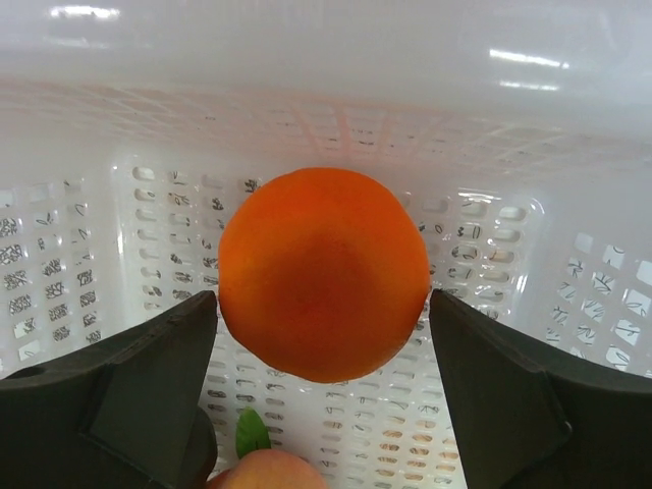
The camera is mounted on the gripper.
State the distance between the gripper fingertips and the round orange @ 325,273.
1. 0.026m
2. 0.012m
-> 1
